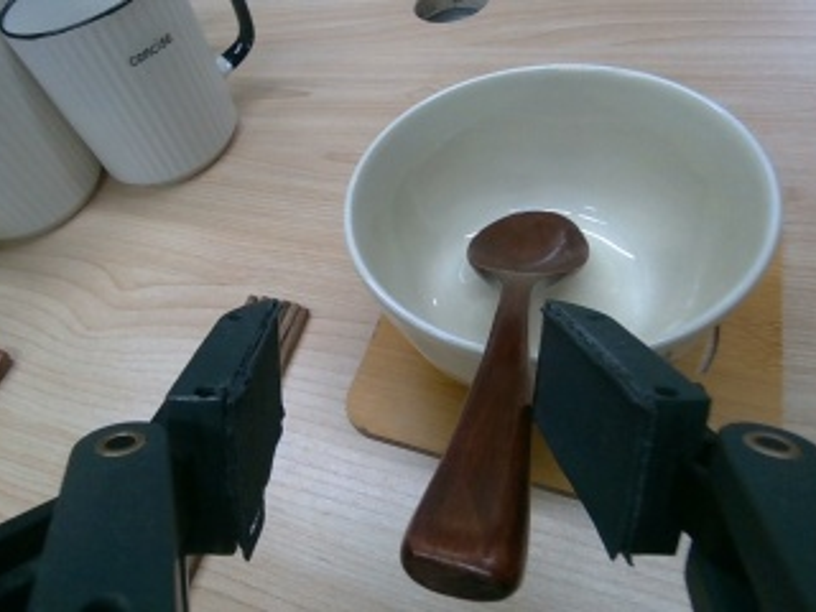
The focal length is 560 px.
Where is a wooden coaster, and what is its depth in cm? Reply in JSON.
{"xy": [404, 401], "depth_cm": 20.4}
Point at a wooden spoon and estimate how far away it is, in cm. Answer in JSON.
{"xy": [549, 246], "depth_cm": 20.2}
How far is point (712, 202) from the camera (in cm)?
17.0
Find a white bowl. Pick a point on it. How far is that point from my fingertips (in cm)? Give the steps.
Where the fingertips would meet: pixel (406, 338), depth ~ 11.2 cm
White bowl: pixel (595, 144), depth ~ 20.1 cm
Forward = object depth - fingertip depth = 20.1 - 11.2 = 8.9 cm
Right of the fingertips ~ 7.6 cm
Down from the fingertips ~ -6.5 cm
Total distance = sqrt(forward**2 + right**2 + down**2) = sqrt(8.9**2 + 7.6**2 + (-6.5)**2) = 13.4 cm
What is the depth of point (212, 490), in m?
0.07
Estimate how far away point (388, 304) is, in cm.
14.9
